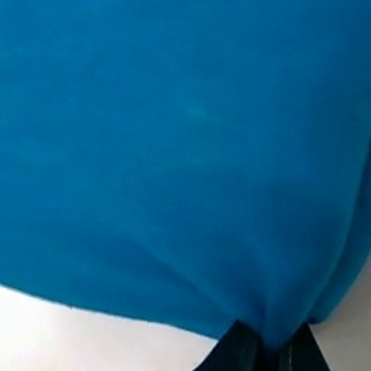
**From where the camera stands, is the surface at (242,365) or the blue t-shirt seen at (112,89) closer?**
surface at (242,365)

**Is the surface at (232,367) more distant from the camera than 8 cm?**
yes

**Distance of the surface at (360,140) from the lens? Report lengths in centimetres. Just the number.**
11.5

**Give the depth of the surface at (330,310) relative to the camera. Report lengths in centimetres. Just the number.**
13.8

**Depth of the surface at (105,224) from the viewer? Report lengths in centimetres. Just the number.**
15.5

